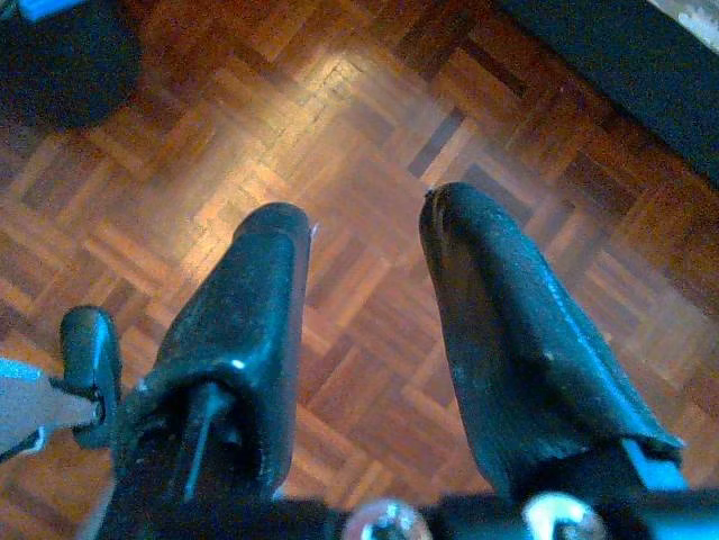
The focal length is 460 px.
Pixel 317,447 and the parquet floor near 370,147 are 45 cm apart.
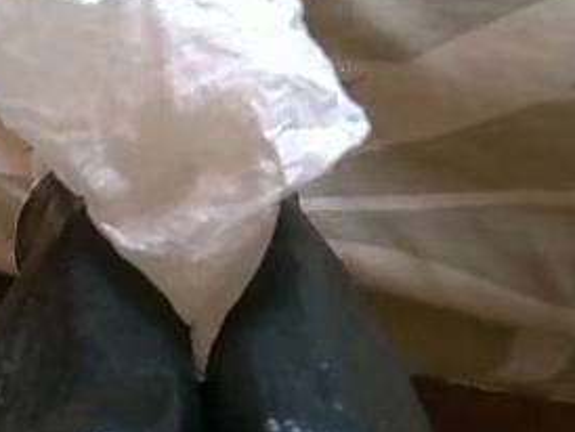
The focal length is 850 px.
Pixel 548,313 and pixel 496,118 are 6 cm apart.
